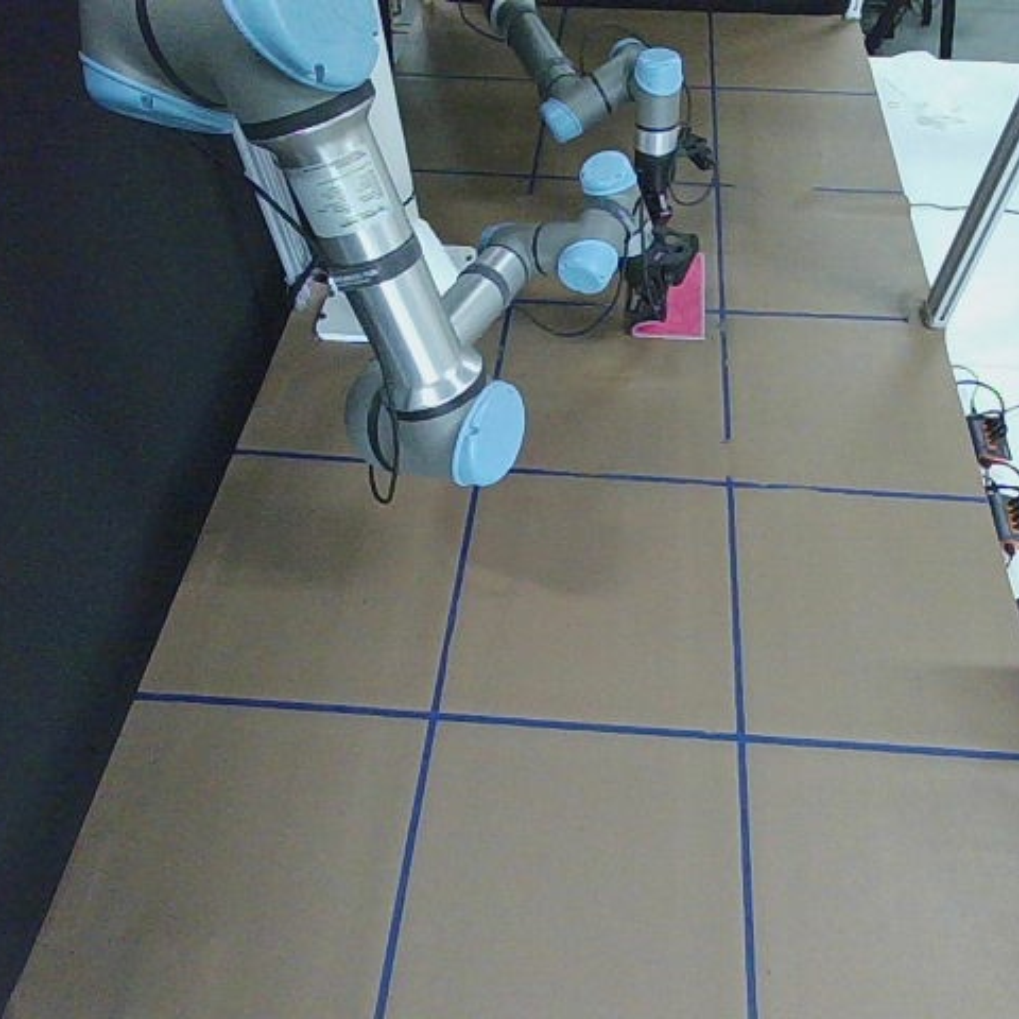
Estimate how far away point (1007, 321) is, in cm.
161.3
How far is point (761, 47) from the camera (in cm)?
205.8
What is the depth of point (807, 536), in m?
1.187
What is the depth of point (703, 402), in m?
1.342
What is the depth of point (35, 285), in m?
0.890
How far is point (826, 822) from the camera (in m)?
0.950
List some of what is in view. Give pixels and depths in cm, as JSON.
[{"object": "pink towel white edge", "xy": [686, 319], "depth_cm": 144.6}, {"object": "orange black connector box", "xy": [988, 429], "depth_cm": 138.0}]
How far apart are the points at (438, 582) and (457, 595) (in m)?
0.035
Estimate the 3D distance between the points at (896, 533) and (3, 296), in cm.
118.3
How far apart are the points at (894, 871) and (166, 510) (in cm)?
116.3
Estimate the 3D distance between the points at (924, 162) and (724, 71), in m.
0.547
